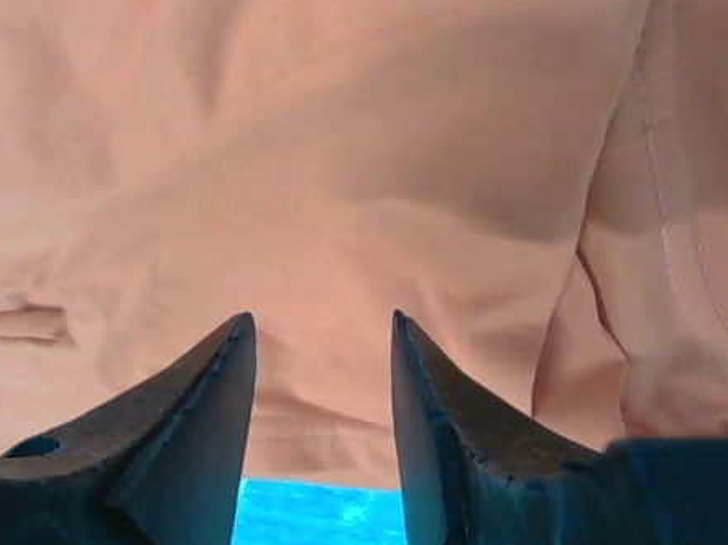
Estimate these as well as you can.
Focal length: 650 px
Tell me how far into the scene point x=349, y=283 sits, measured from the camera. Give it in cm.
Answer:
20.1 centimetres
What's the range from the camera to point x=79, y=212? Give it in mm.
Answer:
204 millimetres
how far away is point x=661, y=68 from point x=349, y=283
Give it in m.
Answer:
0.103 metres
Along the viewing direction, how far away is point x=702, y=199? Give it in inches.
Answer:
6.6 inches
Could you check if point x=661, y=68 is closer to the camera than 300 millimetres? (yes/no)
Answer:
Yes
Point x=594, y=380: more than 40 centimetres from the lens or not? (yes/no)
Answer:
No
